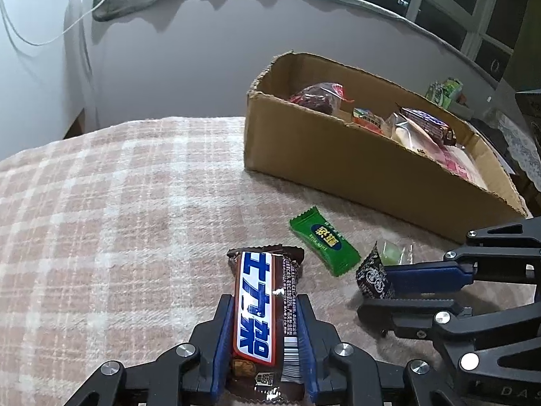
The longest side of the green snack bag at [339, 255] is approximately 0.048 meters.
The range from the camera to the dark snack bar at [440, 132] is 0.190 meters.
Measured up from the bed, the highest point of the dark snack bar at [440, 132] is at 0.064 meters.
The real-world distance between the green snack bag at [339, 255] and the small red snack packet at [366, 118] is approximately 0.178 meters.
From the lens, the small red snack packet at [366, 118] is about 0.240 meters away.
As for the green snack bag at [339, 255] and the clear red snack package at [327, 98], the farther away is the clear red snack package.
